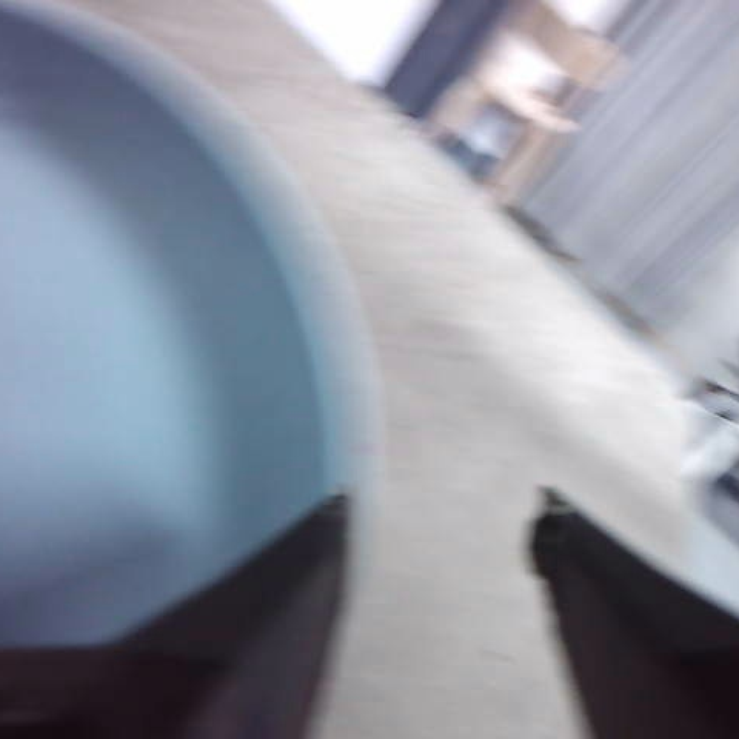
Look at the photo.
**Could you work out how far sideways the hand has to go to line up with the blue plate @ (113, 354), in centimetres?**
9.3 cm to the left.

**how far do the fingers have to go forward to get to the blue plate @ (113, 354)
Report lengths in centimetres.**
Roughly 7.8 cm.

